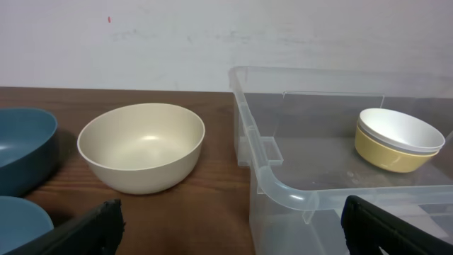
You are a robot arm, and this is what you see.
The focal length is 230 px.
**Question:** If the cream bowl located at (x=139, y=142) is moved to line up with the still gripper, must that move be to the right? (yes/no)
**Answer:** Yes

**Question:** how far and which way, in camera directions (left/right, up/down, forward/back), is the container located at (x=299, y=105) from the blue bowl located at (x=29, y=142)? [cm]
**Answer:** 43.5 cm to the right, 6.1 cm up and 3.2 cm forward

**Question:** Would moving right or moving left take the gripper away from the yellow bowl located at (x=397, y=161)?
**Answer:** Left

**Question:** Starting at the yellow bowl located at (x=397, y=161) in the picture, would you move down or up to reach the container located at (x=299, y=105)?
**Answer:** Up

